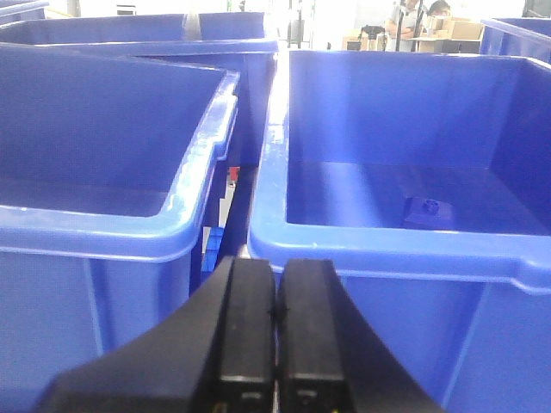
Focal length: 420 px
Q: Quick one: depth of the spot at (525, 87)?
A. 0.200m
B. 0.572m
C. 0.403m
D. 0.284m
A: B. 0.572m
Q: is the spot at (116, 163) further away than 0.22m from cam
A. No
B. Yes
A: B. Yes
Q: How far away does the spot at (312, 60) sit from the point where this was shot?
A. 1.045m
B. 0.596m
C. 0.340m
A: B. 0.596m
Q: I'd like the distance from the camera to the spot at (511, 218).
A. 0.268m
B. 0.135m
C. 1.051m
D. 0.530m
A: D. 0.530m
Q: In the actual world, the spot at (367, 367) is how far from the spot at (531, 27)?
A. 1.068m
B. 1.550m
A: A. 1.068m
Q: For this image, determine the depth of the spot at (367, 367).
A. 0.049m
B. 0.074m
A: B. 0.074m
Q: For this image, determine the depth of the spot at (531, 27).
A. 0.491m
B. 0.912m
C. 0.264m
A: B. 0.912m
